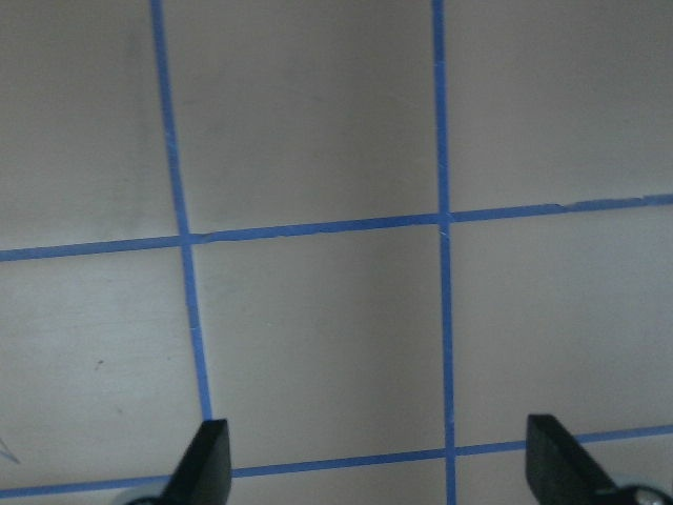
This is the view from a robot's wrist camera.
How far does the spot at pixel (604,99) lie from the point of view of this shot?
The spot at pixel (604,99) is at a depth of 433 millimeters.
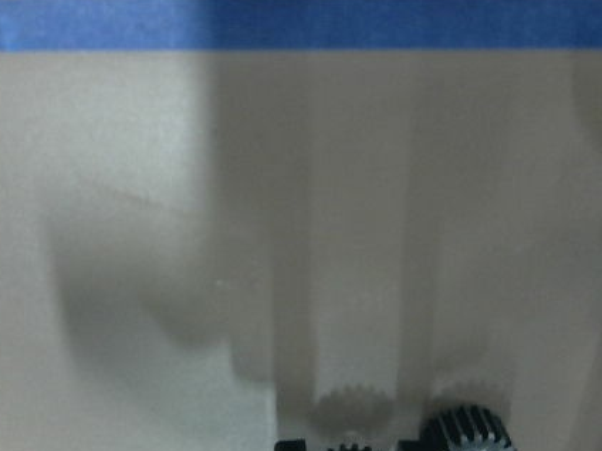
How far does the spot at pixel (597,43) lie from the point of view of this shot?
The spot at pixel (597,43) is at a depth of 130 millimeters.
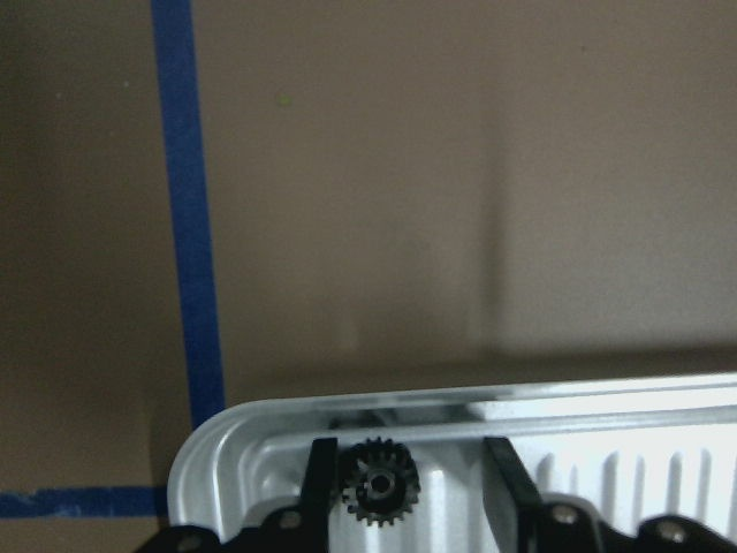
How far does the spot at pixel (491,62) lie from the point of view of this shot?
The spot at pixel (491,62) is at a depth of 138 millimeters.
